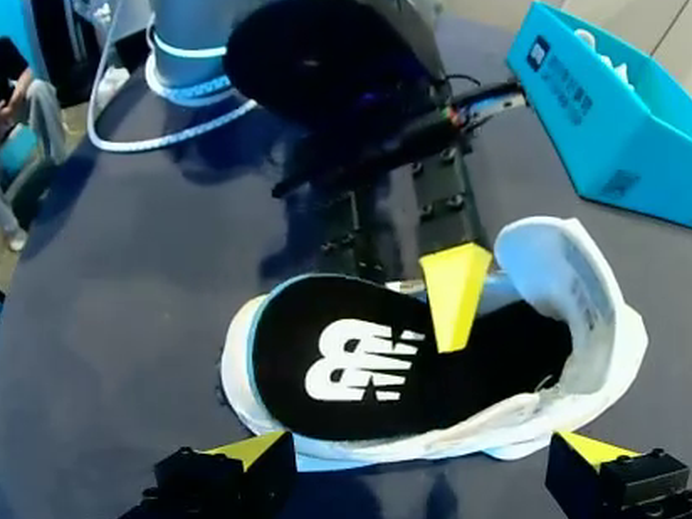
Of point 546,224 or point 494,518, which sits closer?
point 546,224

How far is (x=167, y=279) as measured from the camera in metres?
0.262

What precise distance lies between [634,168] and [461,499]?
0.378m

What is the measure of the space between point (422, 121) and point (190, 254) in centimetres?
21.7

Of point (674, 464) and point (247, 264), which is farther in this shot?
point (247, 264)

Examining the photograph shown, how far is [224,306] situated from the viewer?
0.252m

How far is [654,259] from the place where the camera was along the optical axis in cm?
30.7

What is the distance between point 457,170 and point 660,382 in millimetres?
308

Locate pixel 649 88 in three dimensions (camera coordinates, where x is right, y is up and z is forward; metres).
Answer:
(0.562, 0.380, 0.450)

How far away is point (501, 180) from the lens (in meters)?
0.343

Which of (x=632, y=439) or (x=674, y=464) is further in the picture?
(x=632, y=439)

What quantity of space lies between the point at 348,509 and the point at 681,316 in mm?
406

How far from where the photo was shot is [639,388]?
0.222 m

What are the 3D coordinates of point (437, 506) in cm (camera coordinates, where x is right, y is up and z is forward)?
(5.2, -15.8, 18.1)

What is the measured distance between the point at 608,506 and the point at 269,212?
0.974 ft

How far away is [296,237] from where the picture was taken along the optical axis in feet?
0.943

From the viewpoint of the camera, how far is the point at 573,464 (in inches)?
2.85

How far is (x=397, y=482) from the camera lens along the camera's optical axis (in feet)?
0.624

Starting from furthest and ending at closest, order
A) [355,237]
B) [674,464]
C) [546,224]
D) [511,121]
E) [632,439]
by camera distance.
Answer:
1. [511,121]
2. [632,439]
3. [355,237]
4. [546,224]
5. [674,464]

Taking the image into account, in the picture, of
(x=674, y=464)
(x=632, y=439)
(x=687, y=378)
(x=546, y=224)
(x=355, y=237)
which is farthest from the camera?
(x=687, y=378)

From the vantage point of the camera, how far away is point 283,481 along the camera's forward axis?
0.097m

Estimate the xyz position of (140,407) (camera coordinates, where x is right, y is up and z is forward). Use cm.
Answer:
(-15.4, -9.6, 20.8)

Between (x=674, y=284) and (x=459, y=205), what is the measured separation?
385 mm
